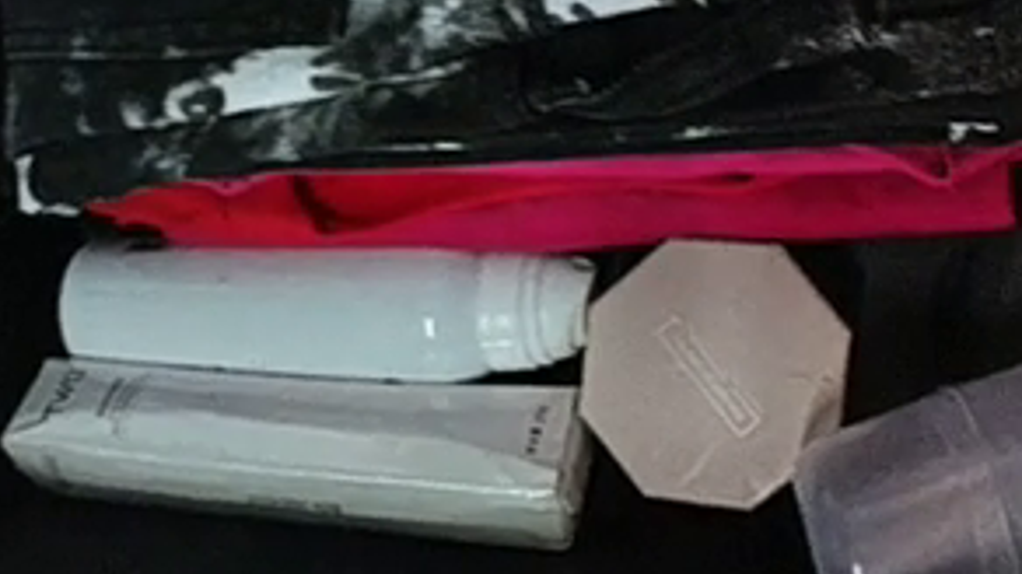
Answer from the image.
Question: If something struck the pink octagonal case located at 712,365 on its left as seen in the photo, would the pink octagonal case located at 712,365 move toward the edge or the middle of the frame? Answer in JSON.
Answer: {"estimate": "the edge"}

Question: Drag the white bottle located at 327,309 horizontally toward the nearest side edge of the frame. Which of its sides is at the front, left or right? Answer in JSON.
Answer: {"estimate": "left"}

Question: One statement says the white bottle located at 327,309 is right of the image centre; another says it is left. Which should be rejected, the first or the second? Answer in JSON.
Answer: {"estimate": "the first"}

